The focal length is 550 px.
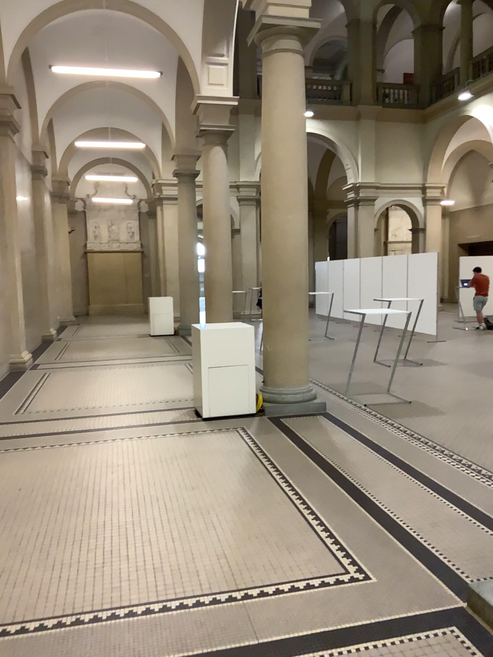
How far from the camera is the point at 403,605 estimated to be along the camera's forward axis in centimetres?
255

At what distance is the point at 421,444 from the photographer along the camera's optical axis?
4.82 meters

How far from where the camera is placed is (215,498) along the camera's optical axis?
3826 mm

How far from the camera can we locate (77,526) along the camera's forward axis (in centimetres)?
342

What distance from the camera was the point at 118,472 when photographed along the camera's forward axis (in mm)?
4320

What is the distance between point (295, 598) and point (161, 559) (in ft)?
2.60

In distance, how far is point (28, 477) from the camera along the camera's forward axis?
13.9 feet

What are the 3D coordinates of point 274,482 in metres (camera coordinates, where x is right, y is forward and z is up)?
(0.22, 4.07, -1.20)

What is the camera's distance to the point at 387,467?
4.30m

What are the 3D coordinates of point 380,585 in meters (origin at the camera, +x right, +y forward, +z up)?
(0.67, 2.73, -1.31)

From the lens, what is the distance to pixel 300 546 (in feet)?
10.3

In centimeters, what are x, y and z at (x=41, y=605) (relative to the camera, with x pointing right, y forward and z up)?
(-98, 263, -137)

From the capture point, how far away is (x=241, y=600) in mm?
2629

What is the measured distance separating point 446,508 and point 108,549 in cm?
214
